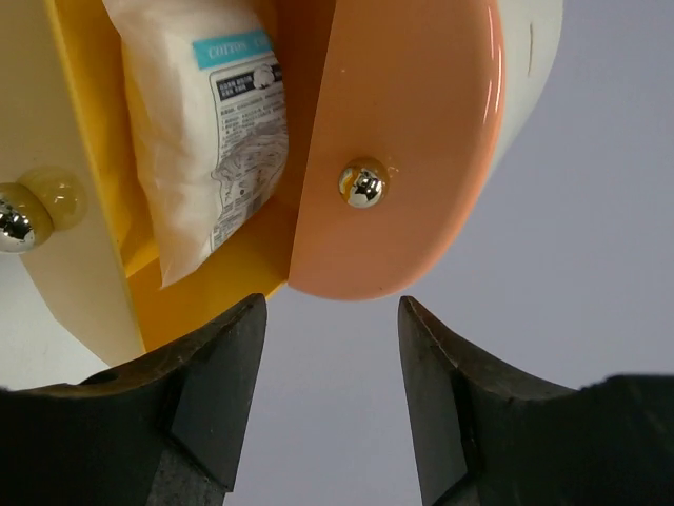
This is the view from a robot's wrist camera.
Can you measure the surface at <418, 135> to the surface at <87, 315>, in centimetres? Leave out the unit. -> 16.1
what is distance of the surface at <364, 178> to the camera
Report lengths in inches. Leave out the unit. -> 7.2
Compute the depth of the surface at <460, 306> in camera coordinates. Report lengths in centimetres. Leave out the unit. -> 43.3
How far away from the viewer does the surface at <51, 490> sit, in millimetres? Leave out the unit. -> 48
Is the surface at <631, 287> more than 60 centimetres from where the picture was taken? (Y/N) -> N
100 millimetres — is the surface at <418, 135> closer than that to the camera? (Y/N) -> N
